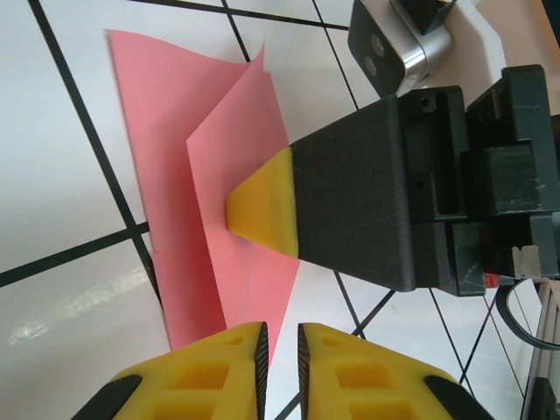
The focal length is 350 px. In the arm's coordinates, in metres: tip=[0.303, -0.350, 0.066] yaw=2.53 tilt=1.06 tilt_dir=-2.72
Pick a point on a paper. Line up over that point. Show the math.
Paper: at (171, 87)
Going straight down, the gripper lands at: (183, 341)
Gap right in the picture ≈ -0.020 m
Gap up in the picture ≈ 0.108 m
Picture right, in the arm's axes = (cos(yaw), sin(yaw)) = (cos(2.53), sin(2.53)) = (-0.819, 0.574)
Picture up, in the arm's axes = (-sin(yaw), cos(yaw)) = (-0.574, -0.819)
Move = gap right × picture right + gap up × picture up = -0.020 × (-0.819, 0.574) + 0.108 × (-0.574, -0.819) = (-0.046, -0.100) m
Target = tip + move = (0.303, -0.350) + (-0.046, -0.100) = (0.257, -0.450) m
Distance to move = √((-0.046)² + (-0.100)²) = 0.110 m
Already lined up (within 0.02 m)? 0.110 ≥ 0.02, so no
